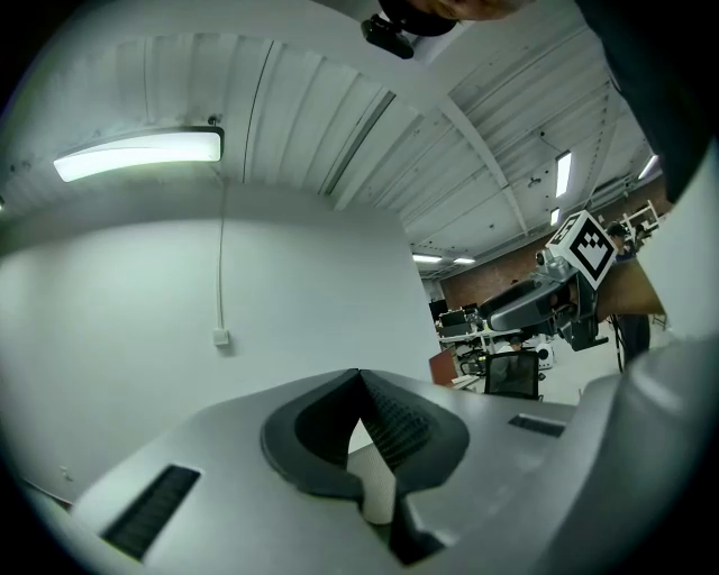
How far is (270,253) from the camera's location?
1.159 m

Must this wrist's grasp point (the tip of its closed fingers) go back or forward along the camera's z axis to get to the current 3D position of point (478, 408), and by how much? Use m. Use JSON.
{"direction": "back", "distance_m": 0.063}

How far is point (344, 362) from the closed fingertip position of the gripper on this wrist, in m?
1.207

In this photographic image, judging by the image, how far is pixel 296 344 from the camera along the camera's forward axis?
106.5 cm

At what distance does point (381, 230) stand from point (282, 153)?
1271 mm

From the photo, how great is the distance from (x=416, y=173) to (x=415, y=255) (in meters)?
1.550

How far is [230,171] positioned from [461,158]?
2.267 metres

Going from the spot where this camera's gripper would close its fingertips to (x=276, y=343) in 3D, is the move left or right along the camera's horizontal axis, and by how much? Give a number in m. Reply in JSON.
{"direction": "left", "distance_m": 0.539}

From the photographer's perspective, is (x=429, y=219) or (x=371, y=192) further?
(x=429, y=219)

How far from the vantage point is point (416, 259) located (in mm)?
3059

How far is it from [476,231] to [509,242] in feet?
6.845

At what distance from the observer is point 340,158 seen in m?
1.284

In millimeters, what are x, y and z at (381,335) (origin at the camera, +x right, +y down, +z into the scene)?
(193, 424, 1449)

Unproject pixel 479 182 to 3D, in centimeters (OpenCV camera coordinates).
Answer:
(163.4, -143.1, 181.6)

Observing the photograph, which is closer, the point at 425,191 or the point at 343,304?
the point at 343,304

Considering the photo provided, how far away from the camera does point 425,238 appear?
3.320m

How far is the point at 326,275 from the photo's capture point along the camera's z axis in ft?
4.428

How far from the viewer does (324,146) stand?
1.134 meters

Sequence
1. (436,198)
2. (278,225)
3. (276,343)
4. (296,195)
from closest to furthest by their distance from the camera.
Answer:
1. (276,343)
2. (278,225)
3. (296,195)
4. (436,198)

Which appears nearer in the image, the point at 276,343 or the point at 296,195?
the point at 276,343

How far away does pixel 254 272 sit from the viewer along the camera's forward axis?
1059 mm

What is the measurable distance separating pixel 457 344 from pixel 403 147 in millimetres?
4771

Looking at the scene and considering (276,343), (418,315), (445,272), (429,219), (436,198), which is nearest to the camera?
(276,343)

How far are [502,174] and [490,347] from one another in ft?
11.185

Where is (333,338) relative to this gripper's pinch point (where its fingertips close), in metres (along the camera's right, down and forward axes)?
(-0.202, 0.328, 1.105)

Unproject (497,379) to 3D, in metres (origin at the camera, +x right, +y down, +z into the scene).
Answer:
(1.216, 0.815, 1.146)

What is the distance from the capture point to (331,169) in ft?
4.499
